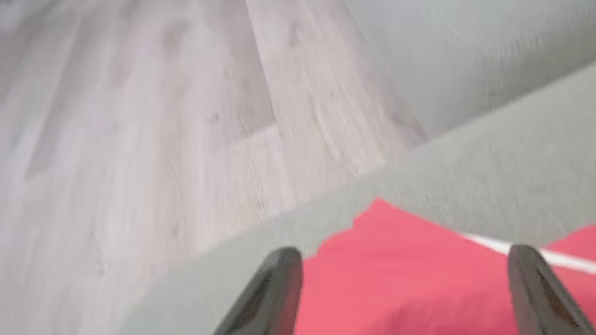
Which is nearer to us in this shot, the spot at column 127, row 256 or the spot at column 157, row 40? The spot at column 127, row 256.
The spot at column 328, row 302 and the spot at column 90, row 107: which one is nearer to the camera? The spot at column 328, row 302.
Which is further off, the spot at column 269, row 103 or the spot at column 350, row 286? The spot at column 269, row 103.
